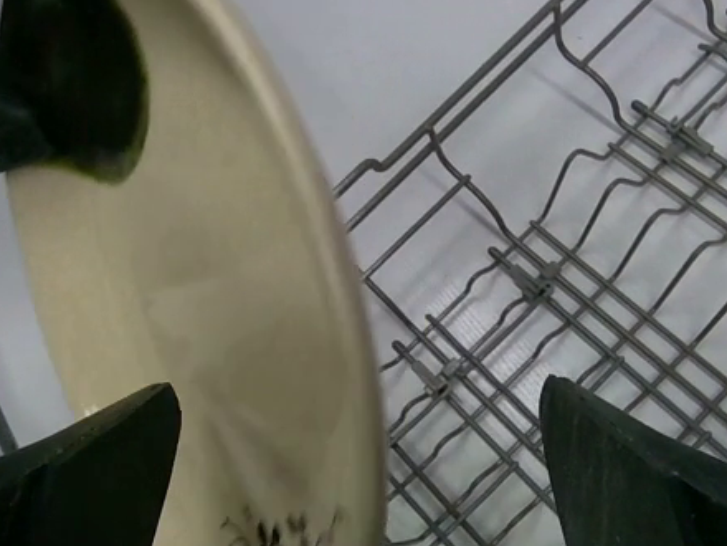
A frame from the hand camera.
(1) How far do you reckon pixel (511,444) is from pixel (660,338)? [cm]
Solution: 10.3 cm.
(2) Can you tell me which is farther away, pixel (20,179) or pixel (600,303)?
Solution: Pixel (600,303).
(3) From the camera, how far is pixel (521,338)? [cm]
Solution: 38.7 cm.
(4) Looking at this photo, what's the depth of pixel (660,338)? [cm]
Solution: 36.3 cm.
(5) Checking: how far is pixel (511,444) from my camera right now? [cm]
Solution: 36.7 cm.
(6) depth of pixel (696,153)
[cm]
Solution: 39.0 cm.
